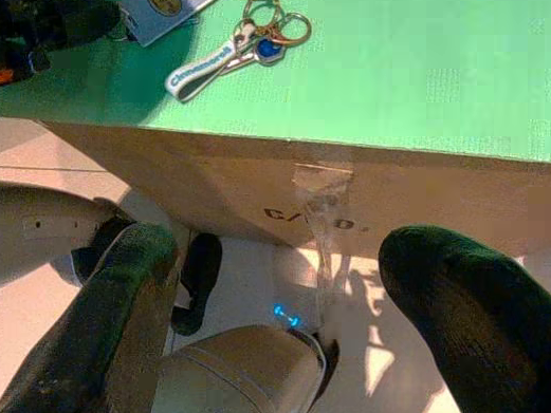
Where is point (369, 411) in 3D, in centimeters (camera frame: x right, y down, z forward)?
(14.3, 31.3, 64.5)

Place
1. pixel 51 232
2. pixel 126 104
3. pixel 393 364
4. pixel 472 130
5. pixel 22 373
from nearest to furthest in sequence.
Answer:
pixel 22 373, pixel 472 130, pixel 126 104, pixel 51 232, pixel 393 364

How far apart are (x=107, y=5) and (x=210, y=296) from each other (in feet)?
1.788

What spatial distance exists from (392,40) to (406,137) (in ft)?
0.204

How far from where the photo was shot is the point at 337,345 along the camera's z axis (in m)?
0.679

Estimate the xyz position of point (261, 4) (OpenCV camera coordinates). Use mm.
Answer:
(-10, -135, 286)

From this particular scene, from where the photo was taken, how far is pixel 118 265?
0.249 ft

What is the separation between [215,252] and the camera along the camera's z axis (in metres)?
0.731

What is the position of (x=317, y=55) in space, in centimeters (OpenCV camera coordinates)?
(2.6, -9.4, 26.9)

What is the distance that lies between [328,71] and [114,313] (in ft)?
0.761

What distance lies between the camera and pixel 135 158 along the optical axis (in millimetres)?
374

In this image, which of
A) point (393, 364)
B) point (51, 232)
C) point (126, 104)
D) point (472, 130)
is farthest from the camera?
point (393, 364)

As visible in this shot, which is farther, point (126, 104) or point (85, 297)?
point (126, 104)

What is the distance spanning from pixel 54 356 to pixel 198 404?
13.6cm

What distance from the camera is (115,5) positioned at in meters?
0.293

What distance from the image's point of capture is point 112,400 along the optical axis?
0.059m

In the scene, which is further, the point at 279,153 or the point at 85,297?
the point at 279,153

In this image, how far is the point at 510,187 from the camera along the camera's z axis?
11.56 inches

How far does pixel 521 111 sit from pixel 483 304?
208 millimetres

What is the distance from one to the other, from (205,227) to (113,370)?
0.648 meters

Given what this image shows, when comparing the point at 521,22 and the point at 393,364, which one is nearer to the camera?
the point at 521,22

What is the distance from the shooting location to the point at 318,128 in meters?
0.261

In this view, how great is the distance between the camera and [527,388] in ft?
0.201
